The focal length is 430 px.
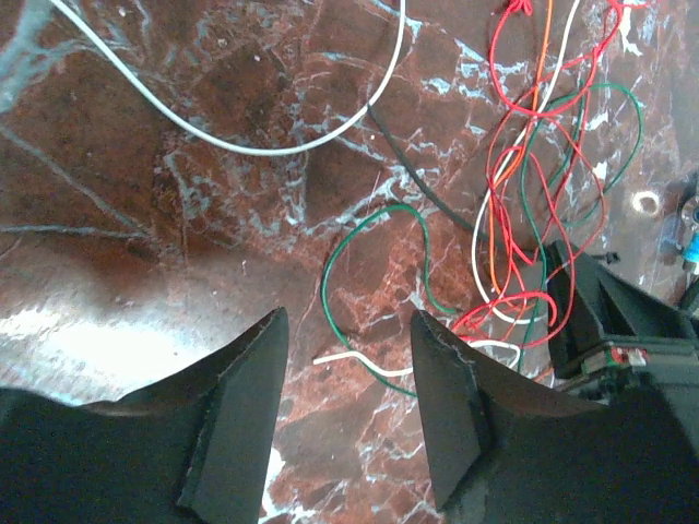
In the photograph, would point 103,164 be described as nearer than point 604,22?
Yes

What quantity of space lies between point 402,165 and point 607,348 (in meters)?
0.146

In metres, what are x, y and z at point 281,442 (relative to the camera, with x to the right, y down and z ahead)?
(-0.034, 0.088, 0.209)

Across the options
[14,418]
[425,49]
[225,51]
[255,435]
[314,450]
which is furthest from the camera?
[314,450]

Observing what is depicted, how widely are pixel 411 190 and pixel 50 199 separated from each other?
14.2cm

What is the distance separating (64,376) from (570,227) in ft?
0.996

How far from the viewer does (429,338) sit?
11.7cm

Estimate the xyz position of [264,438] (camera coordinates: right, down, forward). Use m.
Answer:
(-0.025, 0.050, 0.122)

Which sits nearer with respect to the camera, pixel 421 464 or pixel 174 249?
pixel 174 249

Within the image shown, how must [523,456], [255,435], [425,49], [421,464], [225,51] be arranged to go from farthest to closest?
[421,464] > [425,49] > [225,51] > [255,435] > [523,456]

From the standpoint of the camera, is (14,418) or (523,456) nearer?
(14,418)

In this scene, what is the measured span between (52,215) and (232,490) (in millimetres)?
96

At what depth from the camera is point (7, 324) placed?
0.129 metres

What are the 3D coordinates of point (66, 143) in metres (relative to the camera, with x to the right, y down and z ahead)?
(-0.083, -0.035, 0.123)

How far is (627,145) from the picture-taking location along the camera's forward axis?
0.309 m

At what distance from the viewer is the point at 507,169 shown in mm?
240

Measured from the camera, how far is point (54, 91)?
118 mm

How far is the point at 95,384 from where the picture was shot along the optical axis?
0.491 feet

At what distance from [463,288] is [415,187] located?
0.257 feet

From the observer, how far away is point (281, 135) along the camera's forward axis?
15.9 centimetres

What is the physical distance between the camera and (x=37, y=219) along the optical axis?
0.410 feet

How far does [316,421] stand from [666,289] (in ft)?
1.436

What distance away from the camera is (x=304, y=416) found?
0.695 ft
